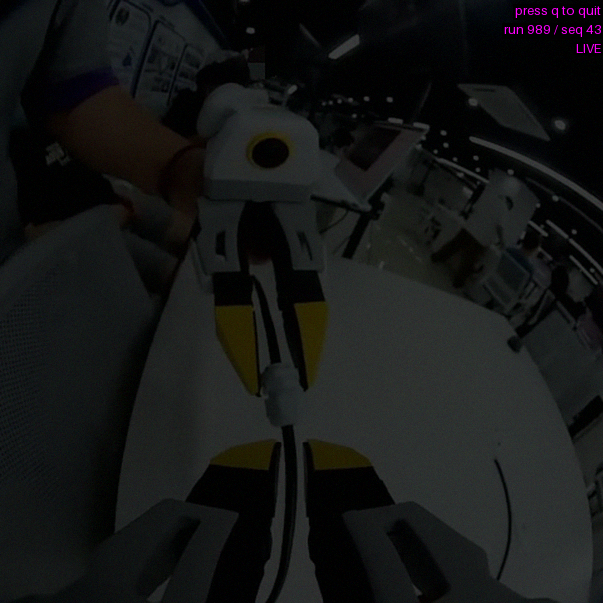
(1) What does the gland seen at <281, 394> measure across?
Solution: 2.0 cm
